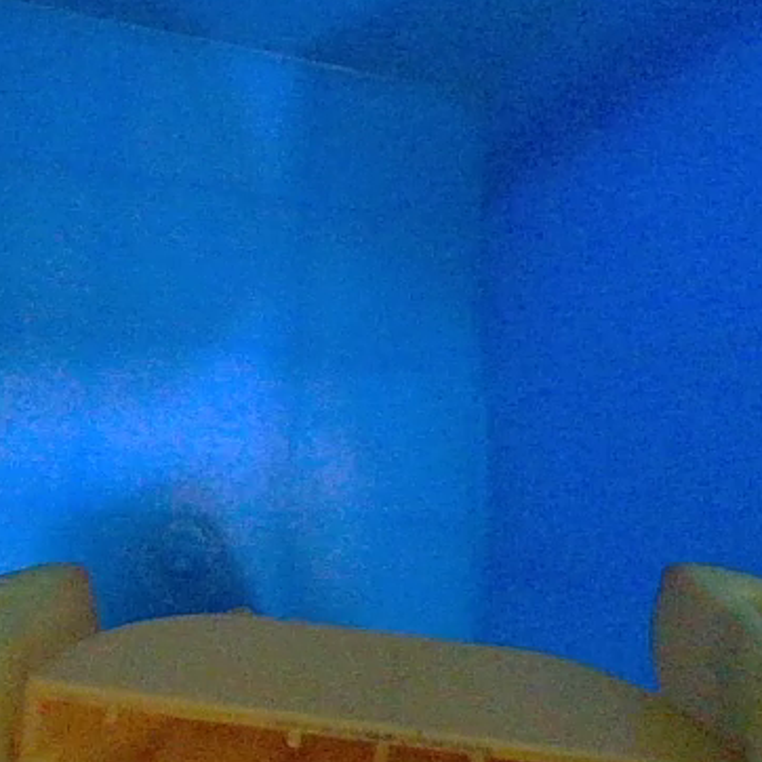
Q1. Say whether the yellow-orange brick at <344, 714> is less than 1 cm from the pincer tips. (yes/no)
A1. no

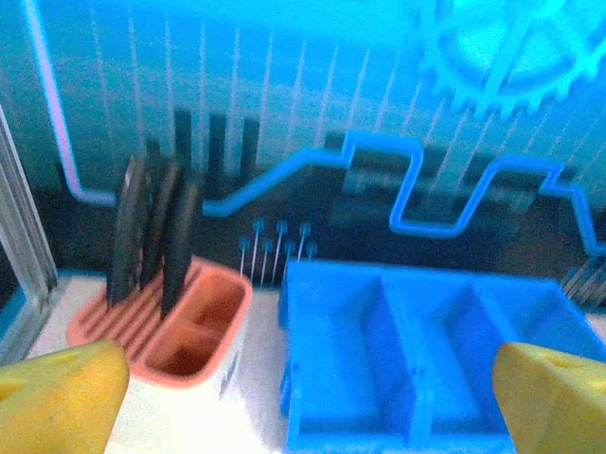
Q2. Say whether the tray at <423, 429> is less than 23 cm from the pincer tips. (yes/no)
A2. no

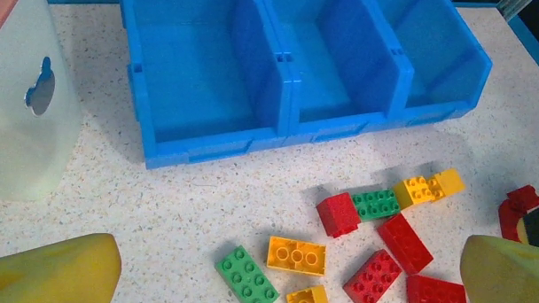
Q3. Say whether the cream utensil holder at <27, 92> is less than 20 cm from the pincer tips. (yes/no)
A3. no

